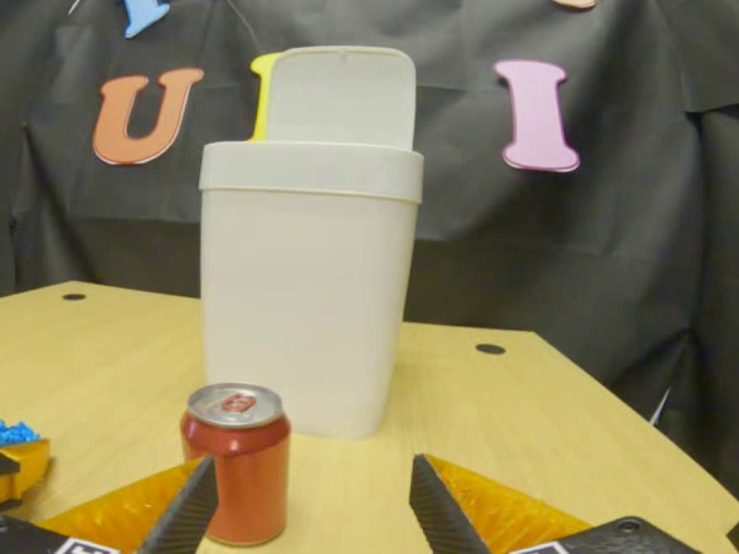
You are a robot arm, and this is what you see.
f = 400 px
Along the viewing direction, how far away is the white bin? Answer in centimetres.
Looks like 32.5 cm.

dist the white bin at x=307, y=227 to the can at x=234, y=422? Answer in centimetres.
The distance is about 18.9 cm.

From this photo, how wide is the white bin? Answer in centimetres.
The white bin: about 18.1 cm.

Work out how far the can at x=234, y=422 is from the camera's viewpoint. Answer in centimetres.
Depth: 20.3 cm.

